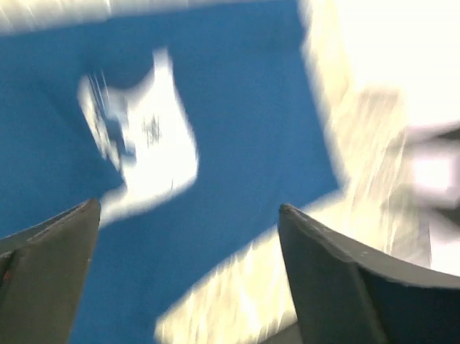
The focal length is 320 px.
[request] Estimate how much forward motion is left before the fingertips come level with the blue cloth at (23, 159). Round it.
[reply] 10 centimetres.
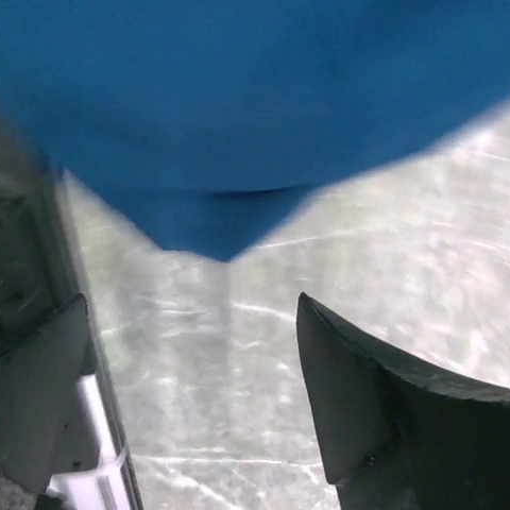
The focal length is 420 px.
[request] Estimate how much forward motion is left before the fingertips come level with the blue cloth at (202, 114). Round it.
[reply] 9 centimetres.
